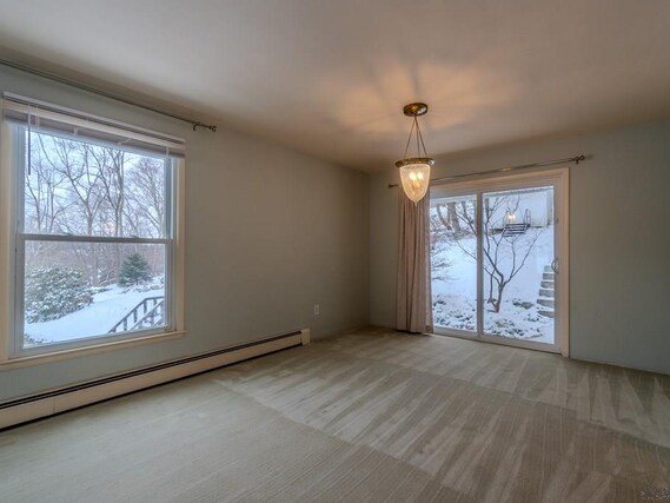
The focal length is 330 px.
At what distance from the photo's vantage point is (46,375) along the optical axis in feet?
7.61

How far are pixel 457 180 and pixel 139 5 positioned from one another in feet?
12.1

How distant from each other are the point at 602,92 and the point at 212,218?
3474 millimetres

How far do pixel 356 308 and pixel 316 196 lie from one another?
1.79m

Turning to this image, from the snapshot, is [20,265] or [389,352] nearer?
[20,265]

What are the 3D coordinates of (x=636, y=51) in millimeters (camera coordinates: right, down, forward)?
(1867, -1239, 2017)

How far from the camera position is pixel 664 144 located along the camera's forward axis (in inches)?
120

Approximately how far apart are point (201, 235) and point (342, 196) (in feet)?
7.17

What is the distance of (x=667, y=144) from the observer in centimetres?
304

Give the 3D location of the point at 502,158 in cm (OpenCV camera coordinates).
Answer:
(202, -112, 396)

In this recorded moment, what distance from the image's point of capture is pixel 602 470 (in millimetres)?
1697

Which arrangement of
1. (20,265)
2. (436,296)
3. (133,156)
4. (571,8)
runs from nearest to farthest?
(571,8) < (20,265) < (133,156) < (436,296)

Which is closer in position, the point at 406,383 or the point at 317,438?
the point at 317,438

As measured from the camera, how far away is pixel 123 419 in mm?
2268

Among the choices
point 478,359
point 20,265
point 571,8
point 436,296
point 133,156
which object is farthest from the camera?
point 436,296

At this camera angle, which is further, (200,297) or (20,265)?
(200,297)

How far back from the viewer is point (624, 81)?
2.39 m

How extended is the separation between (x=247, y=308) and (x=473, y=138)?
3.07 metres

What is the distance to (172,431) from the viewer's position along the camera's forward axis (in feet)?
6.96

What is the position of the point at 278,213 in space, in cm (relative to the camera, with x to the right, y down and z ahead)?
(-66, -44, 389)

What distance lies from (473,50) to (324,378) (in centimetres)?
275

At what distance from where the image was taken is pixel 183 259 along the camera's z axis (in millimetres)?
3017

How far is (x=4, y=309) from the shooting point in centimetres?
215
